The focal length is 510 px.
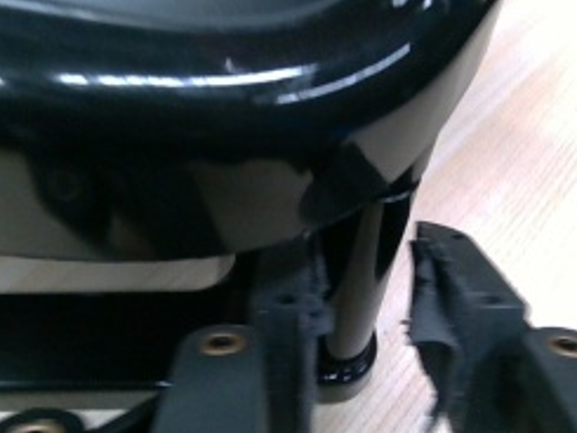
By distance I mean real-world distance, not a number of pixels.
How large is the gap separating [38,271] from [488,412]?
0.452 feet

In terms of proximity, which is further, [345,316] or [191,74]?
[345,316]

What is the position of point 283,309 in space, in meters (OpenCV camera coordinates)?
(-0.001, 0.014, 0.075)

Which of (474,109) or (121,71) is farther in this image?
(474,109)

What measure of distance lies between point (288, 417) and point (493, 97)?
0.645 ft

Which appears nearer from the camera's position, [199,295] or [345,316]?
[345,316]

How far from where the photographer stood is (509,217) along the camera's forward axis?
0.595 ft

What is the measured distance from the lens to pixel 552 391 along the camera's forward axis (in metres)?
0.059

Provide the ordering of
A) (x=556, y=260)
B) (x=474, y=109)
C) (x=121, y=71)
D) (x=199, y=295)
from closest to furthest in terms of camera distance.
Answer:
(x=121, y=71), (x=199, y=295), (x=556, y=260), (x=474, y=109)

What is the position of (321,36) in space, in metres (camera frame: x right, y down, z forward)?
(0.004, -0.019, 0.054)

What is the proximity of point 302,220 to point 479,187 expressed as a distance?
0.148 meters

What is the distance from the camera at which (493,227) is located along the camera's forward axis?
0.178 metres

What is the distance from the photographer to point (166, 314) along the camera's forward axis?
13.7cm

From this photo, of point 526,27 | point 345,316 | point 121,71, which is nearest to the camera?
point 121,71

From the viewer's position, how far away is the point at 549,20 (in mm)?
275

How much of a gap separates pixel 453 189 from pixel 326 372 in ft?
0.324

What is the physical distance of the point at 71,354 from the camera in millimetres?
125

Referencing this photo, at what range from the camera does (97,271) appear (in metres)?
0.162

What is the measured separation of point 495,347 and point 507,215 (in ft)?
0.396

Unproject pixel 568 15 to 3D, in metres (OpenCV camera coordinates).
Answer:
(0.156, -0.112, 0.278)

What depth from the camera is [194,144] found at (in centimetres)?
5.0

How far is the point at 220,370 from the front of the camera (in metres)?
0.066

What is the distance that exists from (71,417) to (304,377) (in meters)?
0.032
